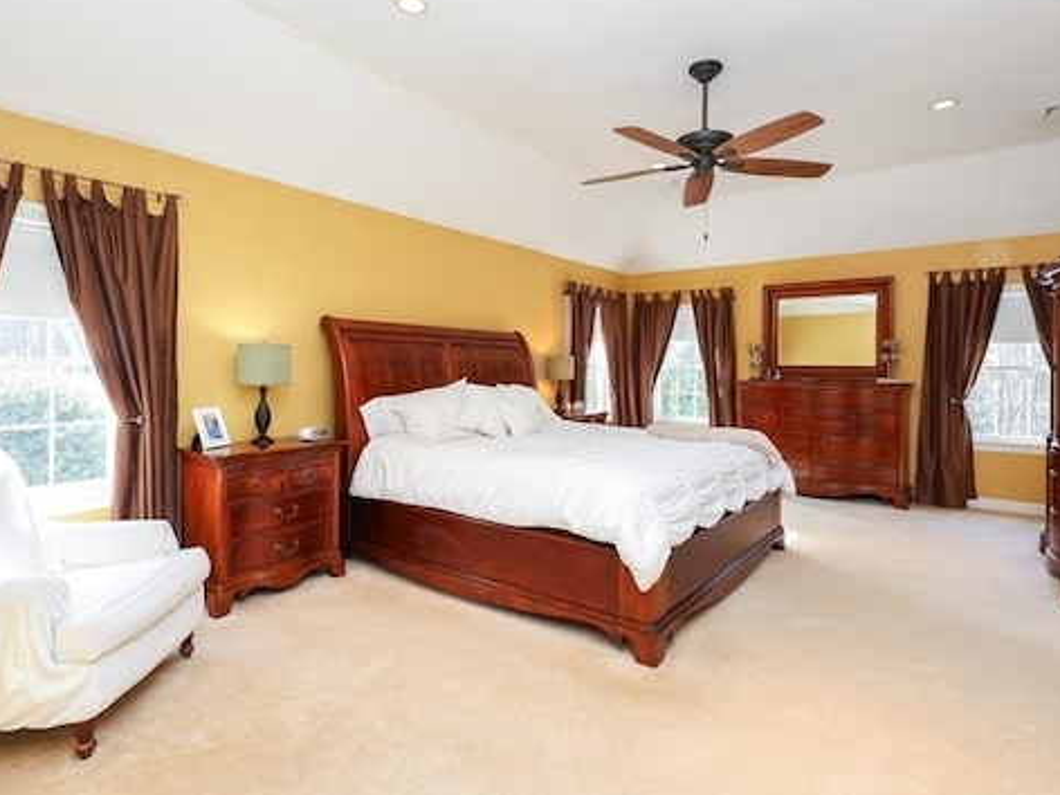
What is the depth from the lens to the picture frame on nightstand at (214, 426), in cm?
358.0
